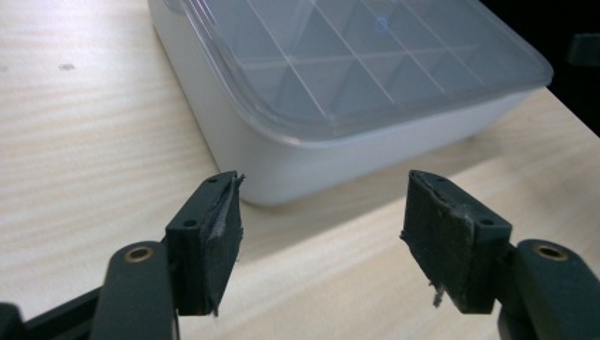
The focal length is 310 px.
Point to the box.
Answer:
(354, 78)

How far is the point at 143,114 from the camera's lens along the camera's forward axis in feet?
0.701

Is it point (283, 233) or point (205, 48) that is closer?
point (205, 48)

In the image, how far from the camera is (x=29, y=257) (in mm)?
148

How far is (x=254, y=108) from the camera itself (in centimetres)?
13.9

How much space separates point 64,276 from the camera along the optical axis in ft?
0.487

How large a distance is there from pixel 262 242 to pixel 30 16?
23.9 centimetres

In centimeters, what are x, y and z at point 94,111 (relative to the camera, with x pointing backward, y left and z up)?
(-20.2, 13.7, 3.9)

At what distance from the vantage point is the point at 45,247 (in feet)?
0.499

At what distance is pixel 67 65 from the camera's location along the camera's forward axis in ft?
0.699

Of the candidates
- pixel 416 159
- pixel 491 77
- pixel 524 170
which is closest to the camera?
pixel 491 77

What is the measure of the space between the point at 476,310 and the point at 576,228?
353 millimetres

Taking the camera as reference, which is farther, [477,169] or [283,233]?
[477,169]

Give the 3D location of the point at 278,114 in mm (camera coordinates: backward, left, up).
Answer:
(-142, 10, 26)

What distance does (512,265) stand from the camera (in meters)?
0.065

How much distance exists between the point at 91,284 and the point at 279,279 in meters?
0.097

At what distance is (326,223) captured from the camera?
21.8cm

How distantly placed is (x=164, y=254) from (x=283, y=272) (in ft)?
0.432
